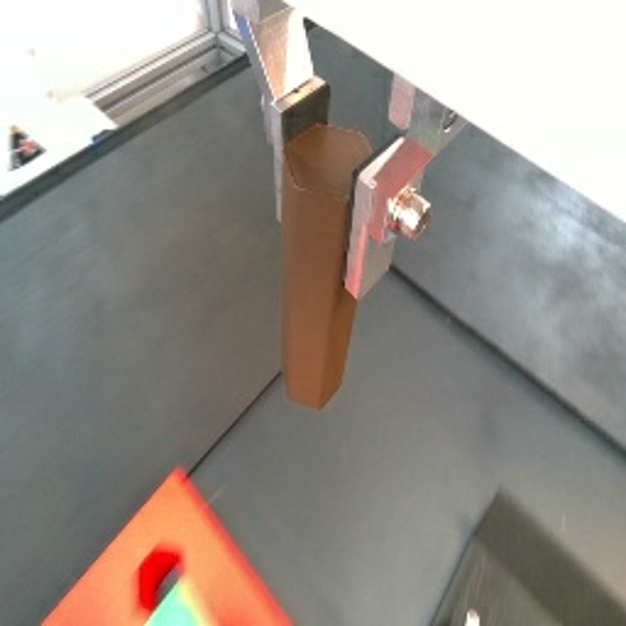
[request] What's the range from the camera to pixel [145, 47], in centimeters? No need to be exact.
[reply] Close to 77 cm.
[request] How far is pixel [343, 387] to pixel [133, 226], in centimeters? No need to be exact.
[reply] Roughly 23 cm in a straight line.
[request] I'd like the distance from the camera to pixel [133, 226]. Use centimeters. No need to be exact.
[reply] About 32 cm.
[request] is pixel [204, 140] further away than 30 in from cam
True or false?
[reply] false
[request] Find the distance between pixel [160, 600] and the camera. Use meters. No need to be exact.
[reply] 0.29 m.
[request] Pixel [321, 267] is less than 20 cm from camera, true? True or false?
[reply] true
